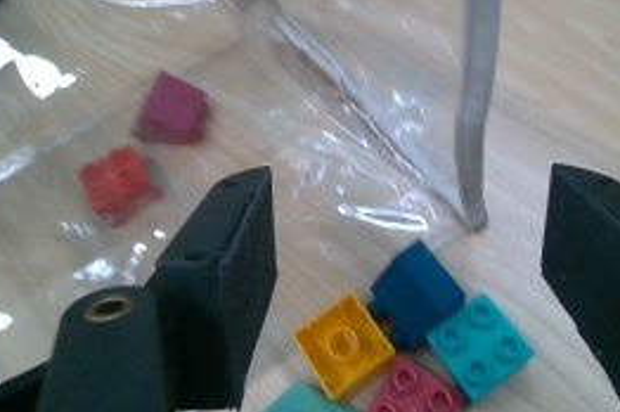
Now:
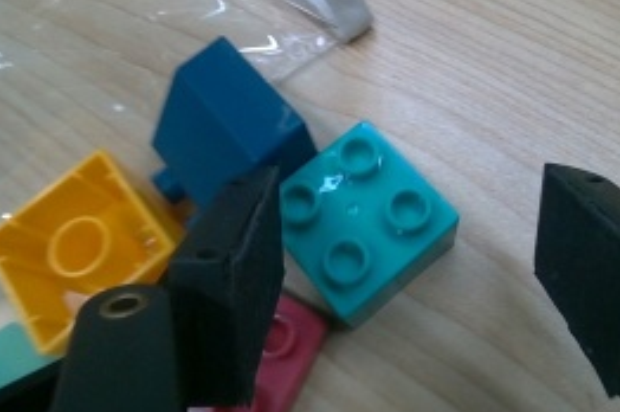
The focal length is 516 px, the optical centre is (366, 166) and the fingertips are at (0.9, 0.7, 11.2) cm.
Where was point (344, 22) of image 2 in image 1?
[471, 218]
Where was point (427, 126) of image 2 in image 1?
[517, 288]
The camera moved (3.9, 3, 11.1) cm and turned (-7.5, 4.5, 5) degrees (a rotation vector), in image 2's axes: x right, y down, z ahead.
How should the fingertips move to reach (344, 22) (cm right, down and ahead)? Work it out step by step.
In image 1: (471, 218)
Lens distortion: small
Corrected for the turn = (471, 218) rotated by (7.5, -4.5, -5) degrees = (430, 143)
Shift in y = 143 - 22 = 121 px
Pixels from centre = 143 - 166 = -23 px
Depth = (focal length × move down - pixels from centre × move ahead) / shift = (516 × 3 - (-23) × 11.1) / 121 = (1548 - (-255.3)) / 121 = 1803.3 / 121 = 14.9 cm
Right of the camera = (x - centre x) × depth / focal length = (344 - 366) × 14.9 / 516 = -0.6 cm
Down from the camera = (y - centre y) × depth / focal length = (22 - 166) × 14.9 / 516 = -4.2 cm
Offset = (right, down, depth) - fingertips = (-0.6, -4.2, 14.9) - (0.9, 0.7, 11.2) = (-1.5, -4.9, 3.7) cm
Between the fingers? no
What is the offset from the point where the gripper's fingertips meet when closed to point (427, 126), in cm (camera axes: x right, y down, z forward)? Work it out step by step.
In image 1: (517, 288)
Lens distortion: small
Corrected for the turn = (517, 288) rotated by (7.5, -4.5, -5) degrees = (478, 206)
Shift in y = 206 - 126 = 80 px
Pixels from centre = 206 - 166 = 40 px
Depth = (focal length × move down - pixels from centre × move ahead) / shift = (516 × 3 - 40 × 11.1) / 80 = (1548 - 444) / 80 = 1104 / 80 = 13.8 cm
Right of the camera = (x - centre x) × depth / focal length = (427 - 366) × 13.8 / 516 = 1.6 cm
Down from the camera = (y - centre y) × depth / focal length = (126 - 166) × 13.8 / 516 = -1.1 cm
Offset = (right, down, depth) - fingertips = (1.6, -1.1, 13.8) - (0.9, 0.7, 11.2) = (0.7, -1.8, 2.6) cm
Between the fingers? no
